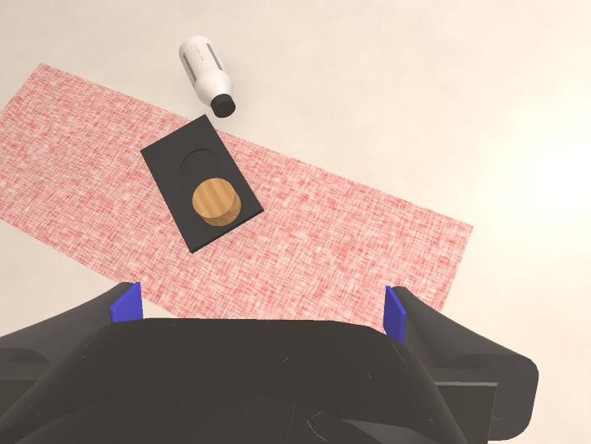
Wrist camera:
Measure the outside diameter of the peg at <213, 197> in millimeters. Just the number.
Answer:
51
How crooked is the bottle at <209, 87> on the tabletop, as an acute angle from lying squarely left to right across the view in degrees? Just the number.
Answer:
65
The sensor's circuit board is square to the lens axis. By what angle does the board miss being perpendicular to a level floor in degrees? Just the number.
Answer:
68
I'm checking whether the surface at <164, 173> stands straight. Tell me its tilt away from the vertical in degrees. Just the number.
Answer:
90
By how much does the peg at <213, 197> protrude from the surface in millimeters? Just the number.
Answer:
28
